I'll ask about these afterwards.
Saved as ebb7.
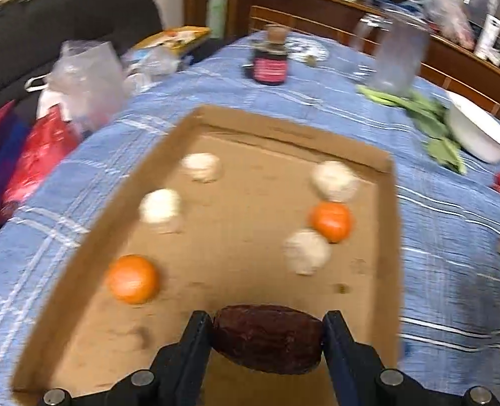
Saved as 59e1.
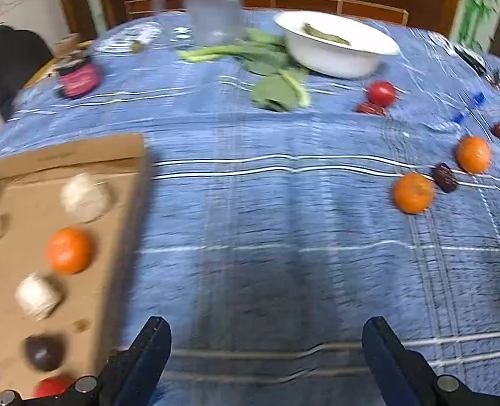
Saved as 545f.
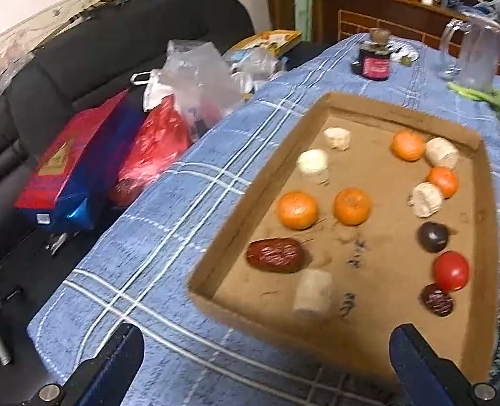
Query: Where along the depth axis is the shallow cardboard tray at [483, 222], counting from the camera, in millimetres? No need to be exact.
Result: 225 millimetres
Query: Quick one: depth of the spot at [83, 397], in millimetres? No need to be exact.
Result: 59 millimetres
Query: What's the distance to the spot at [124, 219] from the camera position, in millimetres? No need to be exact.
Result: 276 millimetres
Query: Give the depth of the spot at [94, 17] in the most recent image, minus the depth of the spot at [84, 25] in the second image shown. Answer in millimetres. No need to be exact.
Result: -245 millimetres
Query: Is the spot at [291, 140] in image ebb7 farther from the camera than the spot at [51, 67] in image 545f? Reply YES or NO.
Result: NO
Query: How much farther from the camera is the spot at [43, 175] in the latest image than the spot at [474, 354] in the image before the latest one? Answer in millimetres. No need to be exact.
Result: 491 millimetres
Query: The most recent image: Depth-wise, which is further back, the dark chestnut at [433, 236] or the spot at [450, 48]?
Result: The spot at [450, 48]
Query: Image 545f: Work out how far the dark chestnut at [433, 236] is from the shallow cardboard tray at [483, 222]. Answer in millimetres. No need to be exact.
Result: 69 millimetres
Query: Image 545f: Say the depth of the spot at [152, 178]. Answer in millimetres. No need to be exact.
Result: 684 millimetres
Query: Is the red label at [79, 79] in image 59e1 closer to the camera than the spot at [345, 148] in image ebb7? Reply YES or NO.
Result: NO
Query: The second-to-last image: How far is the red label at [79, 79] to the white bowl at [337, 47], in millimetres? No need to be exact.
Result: 327 millimetres
